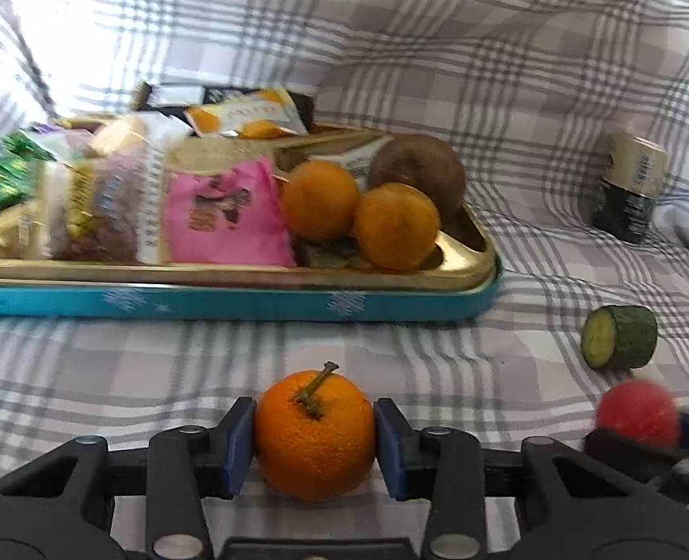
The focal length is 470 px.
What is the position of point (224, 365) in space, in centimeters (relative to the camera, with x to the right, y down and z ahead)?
(-5.1, 3.6, 19.2)

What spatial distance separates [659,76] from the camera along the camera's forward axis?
1.076ft

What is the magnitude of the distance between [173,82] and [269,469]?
32.5 centimetres

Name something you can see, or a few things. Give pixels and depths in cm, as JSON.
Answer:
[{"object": "brown kiwi", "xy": [417, 166], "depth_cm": 24.9}, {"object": "red fruit", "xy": [637, 414], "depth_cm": 15.3}, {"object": "stemmed orange mandarin", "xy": [314, 433], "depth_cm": 12.5}]

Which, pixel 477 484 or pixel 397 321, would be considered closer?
pixel 477 484

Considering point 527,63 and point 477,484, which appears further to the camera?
point 527,63

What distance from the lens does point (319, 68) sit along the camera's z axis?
0.351 m

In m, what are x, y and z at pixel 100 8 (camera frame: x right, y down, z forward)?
(-0.187, -0.217, 0.287)

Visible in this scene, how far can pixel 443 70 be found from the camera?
0.361m

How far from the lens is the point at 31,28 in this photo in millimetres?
281

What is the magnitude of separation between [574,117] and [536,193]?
0.269 feet

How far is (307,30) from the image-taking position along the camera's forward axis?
1.038ft

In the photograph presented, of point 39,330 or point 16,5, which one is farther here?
point 16,5

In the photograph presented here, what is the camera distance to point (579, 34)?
0.330 metres

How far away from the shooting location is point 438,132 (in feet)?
1.272

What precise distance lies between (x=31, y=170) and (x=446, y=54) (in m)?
0.316

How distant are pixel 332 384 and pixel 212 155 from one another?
0.169 m

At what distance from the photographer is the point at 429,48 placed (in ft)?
1.124
